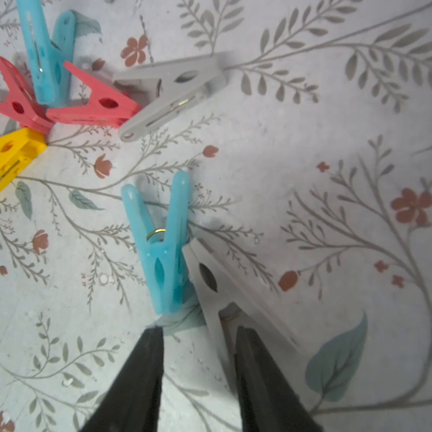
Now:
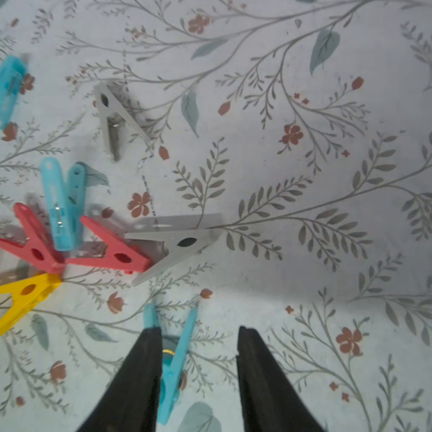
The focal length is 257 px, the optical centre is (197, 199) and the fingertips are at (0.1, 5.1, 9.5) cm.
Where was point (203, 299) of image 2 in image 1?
[206, 159]
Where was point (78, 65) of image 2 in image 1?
out of view
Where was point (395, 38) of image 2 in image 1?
out of view
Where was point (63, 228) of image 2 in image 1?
[43, 73]
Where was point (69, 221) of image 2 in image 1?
[51, 66]
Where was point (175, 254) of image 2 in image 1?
[171, 93]
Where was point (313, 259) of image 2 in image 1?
[365, 98]
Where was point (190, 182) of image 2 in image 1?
[198, 15]
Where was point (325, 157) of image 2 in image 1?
out of view
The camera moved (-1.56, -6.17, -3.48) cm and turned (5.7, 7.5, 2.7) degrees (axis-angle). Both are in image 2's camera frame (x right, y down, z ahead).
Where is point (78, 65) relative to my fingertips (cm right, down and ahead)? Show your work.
In image 1: out of view, so can't triangulate
Depth by eye ≈ 20.6 cm
Right of the camera ≈ -9.6 cm
Down from the camera ≈ -10.0 cm
Offset = (right, down, depth) - fingertips = (-9.6, -10.0, 20.6) - (0.1, 5.1, 9.5) = (-9.7, -15.1, 11.1) cm
Between the fingers? no
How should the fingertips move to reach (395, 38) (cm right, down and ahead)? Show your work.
In image 1: out of view, so can't triangulate
Depth by eye ≈ 16.4 cm
Right of the camera ≈ 12.6 cm
Down from the camera ≈ -9.6 cm
Offset = (right, down, depth) - fingertips = (12.6, -9.6, 16.4) - (0.1, 5.1, 9.5) = (12.5, -14.7, 6.9) cm
Between the fingers? no
